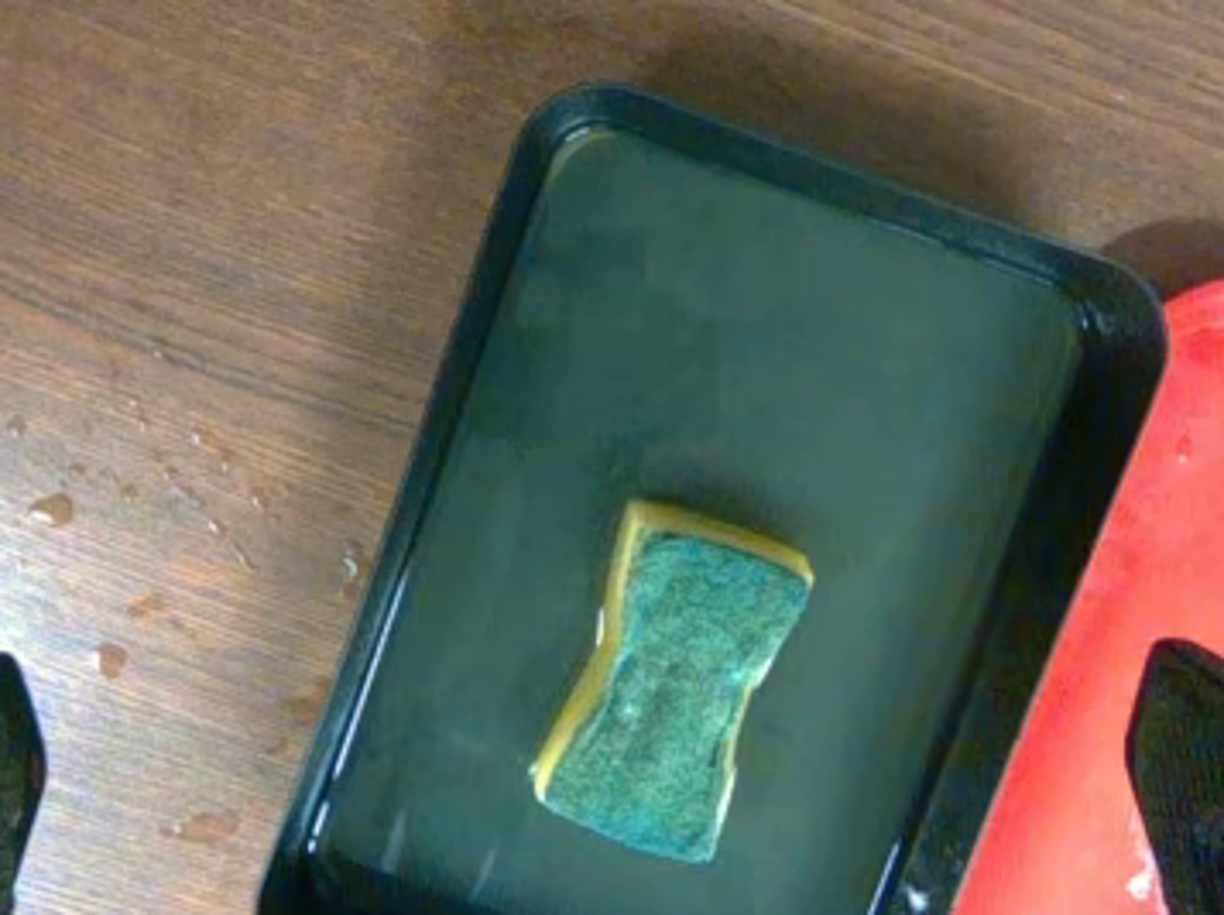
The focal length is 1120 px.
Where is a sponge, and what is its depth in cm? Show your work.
Pixel: (708, 587)
Opposite edges: (614, 838), (727, 525)
Size in the image = √((727 − 614)² + (838 − 525)²) = 333 px
Physical size ≈ 9.8 cm
Depth = focal length × physical size / size in the image = 1120 × 9.8 / 333 = 33.0 cm
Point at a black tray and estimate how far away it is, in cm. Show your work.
Pixel: (769, 347)
Opposite edges: (404, 494), (1023, 706)
Size in the image = √((1023 − 404)² + (706 − 494)²) = 654 px
Physical size ≈ 19.2 cm
Depth = focal length × physical size / size in the image = 1120 × 19.2 / 654 = 32.9 cm
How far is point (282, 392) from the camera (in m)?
0.349
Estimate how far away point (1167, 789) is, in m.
0.090
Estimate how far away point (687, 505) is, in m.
0.345
